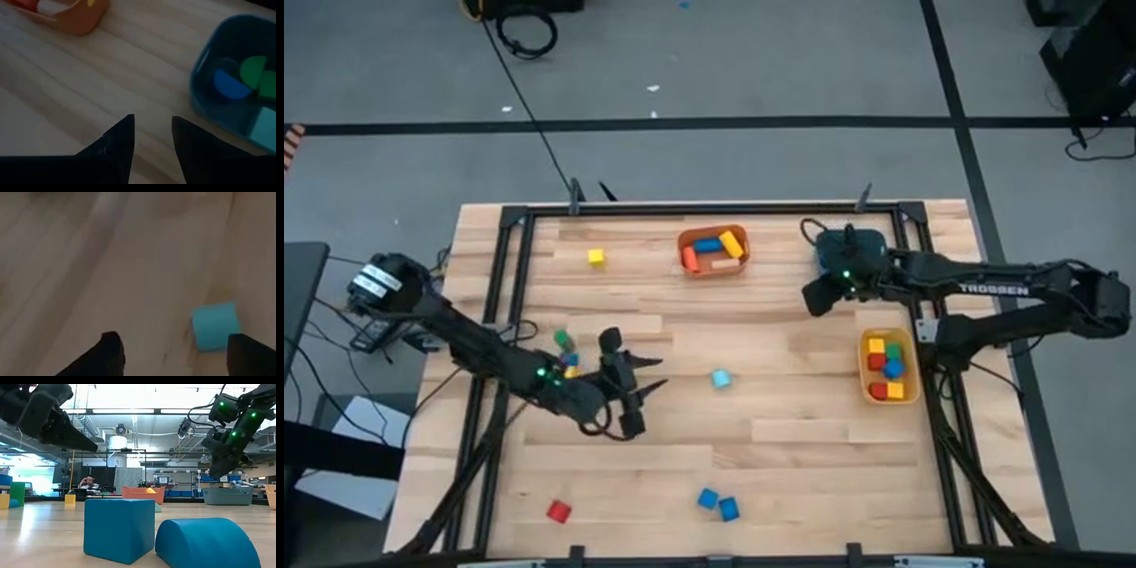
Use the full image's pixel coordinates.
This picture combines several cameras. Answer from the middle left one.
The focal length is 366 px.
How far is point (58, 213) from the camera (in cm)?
43.5
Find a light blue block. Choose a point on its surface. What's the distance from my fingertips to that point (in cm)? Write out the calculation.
Where the fingertips would meet: pixel (180, 353), depth ≈ 11.0 cm
Light blue block: pixel (215, 326), depth ≈ 24.3 cm
Forward = object depth - fingertip depth = 24.3 - 11.0 = 13.3 cm
Right of the fingertips ≈ 3.6 cm
Down from the fingertips ≈ 0.6 cm
Total distance = sqrt(forward^2 + right^2 + down^2) = sqrt(13.3^2 + 3.6^2 + 0.6^2) = 13.8 cm
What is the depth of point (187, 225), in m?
0.361
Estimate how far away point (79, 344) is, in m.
0.276
